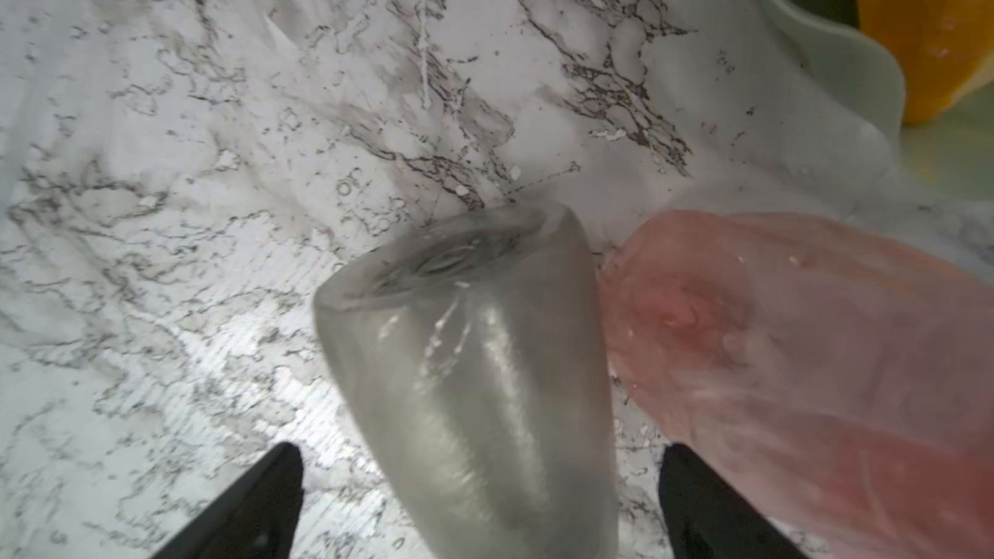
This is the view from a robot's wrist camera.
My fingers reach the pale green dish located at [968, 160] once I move 16.5 centimeters right, 4.6 centimeters up and 7.7 centimeters forward.
